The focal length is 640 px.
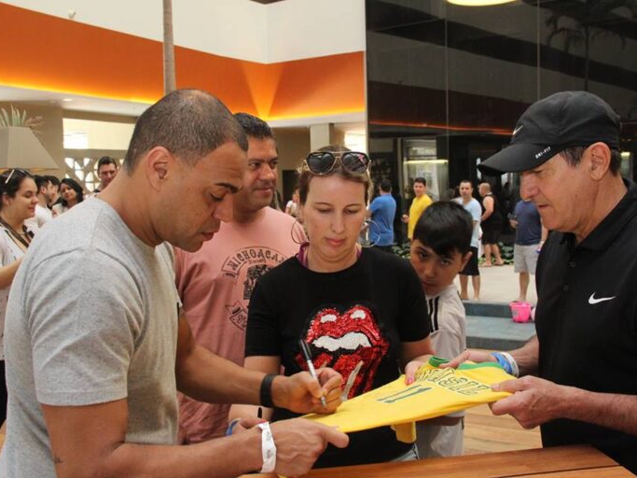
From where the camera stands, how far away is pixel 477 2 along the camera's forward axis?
40.8ft

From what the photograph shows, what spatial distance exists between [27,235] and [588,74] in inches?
409

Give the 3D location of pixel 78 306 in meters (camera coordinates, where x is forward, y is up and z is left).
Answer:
(1.09, -0.11, 0.40)

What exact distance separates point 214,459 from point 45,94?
1132 cm

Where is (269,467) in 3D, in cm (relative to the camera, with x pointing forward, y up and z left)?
(124, -44, 10)

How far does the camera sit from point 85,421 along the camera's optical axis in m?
1.09

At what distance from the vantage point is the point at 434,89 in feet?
43.7

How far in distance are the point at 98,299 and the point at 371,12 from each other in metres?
14.0

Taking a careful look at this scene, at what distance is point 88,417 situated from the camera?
1.09 m

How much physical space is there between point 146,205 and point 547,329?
43.8 inches

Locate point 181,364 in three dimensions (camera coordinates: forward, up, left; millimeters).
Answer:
(1642, -320, 350)

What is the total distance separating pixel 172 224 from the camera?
1.31 m

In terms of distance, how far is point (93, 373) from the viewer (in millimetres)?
1084

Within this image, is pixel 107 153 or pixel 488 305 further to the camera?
pixel 107 153

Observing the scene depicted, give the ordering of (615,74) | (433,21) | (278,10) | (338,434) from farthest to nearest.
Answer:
(278,10) > (433,21) > (615,74) > (338,434)

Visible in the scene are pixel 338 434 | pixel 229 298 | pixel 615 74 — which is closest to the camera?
pixel 338 434

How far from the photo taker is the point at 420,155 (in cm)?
1368

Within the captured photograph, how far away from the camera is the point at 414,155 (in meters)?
13.8

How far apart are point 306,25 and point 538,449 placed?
14.8 m

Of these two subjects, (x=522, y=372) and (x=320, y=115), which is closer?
(x=522, y=372)

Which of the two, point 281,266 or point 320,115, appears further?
point 320,115

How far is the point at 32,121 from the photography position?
6.50 metres

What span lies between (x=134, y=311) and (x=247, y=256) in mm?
973
